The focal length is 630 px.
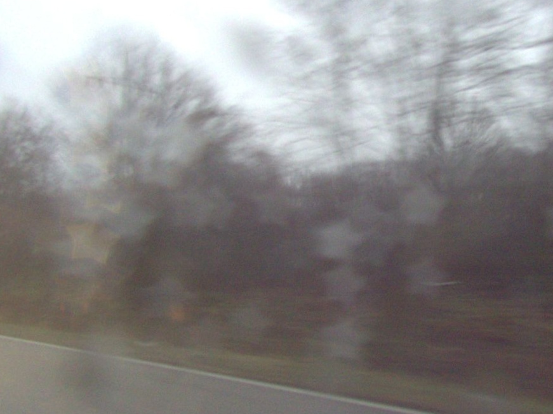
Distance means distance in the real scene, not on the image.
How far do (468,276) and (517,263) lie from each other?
0.93m

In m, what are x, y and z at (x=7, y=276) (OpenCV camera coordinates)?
(-11.19, 2.97, 28.94)

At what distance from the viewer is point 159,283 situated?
19.7 m

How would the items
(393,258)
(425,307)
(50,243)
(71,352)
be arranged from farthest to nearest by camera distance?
(50,243), (393,258), (71,352), (425,307)

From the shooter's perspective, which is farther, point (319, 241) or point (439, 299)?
point (319, 241)

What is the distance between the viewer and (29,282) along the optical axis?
27.2 metres

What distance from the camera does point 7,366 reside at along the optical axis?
10.6 metres

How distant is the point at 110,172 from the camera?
93.5 ft

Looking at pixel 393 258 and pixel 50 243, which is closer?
pixel 393 258

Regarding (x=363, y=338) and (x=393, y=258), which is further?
(x=393, y=258)

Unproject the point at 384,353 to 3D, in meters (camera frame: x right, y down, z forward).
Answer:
(1.81, 2.39, 10.35)

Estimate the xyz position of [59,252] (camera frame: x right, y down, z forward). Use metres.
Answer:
(-7.92, 1.72, 25.19)

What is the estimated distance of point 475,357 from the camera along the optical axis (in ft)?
30.3

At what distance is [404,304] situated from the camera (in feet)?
37.9

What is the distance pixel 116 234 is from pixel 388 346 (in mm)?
14731

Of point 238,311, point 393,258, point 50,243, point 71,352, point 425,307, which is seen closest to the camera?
point 425,307

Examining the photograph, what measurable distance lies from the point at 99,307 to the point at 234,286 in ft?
17.8

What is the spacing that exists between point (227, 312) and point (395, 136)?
6.17 m

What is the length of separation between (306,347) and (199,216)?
26.2 feet

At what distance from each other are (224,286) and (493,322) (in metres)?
8.79

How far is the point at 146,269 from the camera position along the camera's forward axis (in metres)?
21.0

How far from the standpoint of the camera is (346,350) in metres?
11.0

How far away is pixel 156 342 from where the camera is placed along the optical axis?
13503 millimetres
